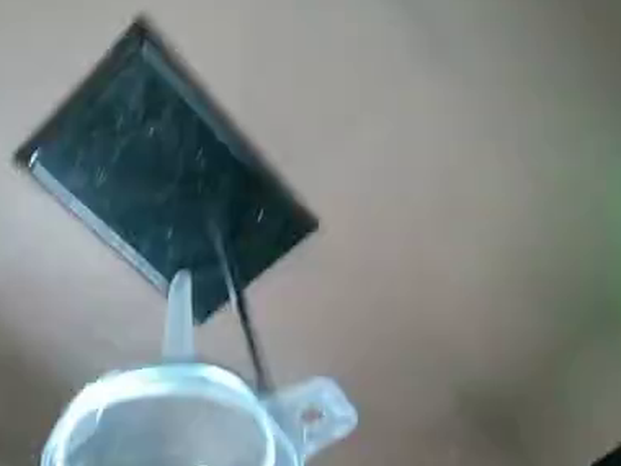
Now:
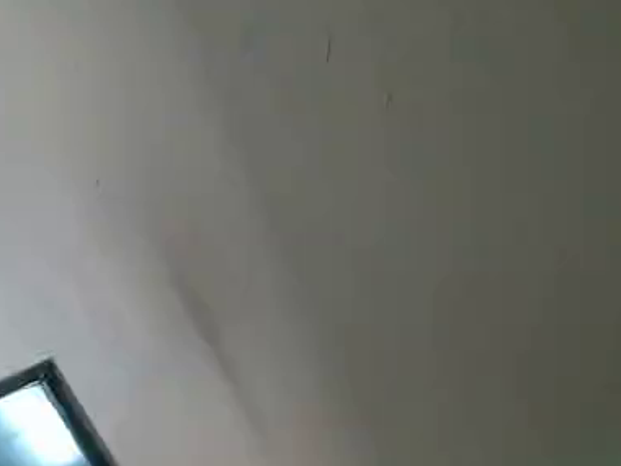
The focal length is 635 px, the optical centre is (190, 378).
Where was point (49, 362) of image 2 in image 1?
[141, 18]
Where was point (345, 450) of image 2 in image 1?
[539, 16]
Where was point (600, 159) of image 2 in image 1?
out of view
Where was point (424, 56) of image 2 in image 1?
out of view
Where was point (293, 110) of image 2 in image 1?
out of view
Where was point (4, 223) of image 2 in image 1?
out of view
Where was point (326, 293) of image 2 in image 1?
out of view
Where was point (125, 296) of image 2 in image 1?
out of view
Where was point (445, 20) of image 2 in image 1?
out of view
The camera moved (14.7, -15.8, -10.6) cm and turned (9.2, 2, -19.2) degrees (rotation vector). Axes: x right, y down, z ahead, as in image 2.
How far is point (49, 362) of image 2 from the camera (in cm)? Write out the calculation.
Same point in image 1: (141, 18)
Lens distortion: small
Corrected for the turn = (141, 18) rotated by (-9.2, -2, 19.2) degrees = (220, 141)
Parallax in y = 141 - 362 = -221 px
Pixels from centre = 141 - 378 = -237 px
Depth = (focal length * move down - pixels from centre * move ahead) / parallax = (635 * (-15.8) - (-237) * (-10.6)) / (-221) = (-10033 - 2512.2) / (-221) = -12545.2 / (-221) = 56.8 cm
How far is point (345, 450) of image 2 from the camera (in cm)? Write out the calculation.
Same point in image 1: (539, 16)
Lens distortion: small
Corrected for the turn = (539, 16) rotated by (-9.2, -2, 19.2) degrees = (567, 262)
Parallax in x = 567 - 345 = 222 px
Pixels from centre = 567 - 190 = 377 px
Depth = (focal length * move right - pixels from centre * move ahead) / parallax = (635 * 14.7 - 377 * (-10.6)) / 222 = (9334.5 - (-3996.2)) / 222 = 13330.7 / 222 = 60.0 cm
